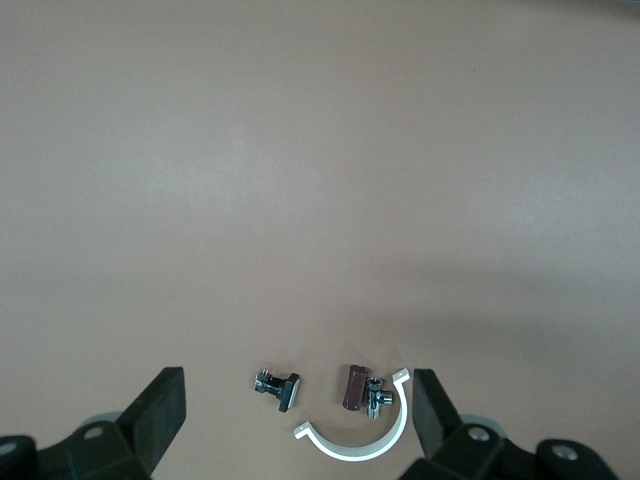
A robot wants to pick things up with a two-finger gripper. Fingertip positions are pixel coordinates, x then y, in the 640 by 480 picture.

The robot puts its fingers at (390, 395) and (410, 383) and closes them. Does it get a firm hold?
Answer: Yes

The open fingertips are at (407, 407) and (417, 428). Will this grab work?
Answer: No

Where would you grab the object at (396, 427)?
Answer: [[382, 423], [398, 443]]

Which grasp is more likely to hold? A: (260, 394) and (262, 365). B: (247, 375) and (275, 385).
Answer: A

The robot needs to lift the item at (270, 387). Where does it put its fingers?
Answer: [[280, 414], [281, 366]]

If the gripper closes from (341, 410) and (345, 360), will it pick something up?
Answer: No

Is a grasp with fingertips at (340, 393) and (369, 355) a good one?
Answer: No

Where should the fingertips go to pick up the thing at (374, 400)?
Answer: [[348, 412], [374, 364]]

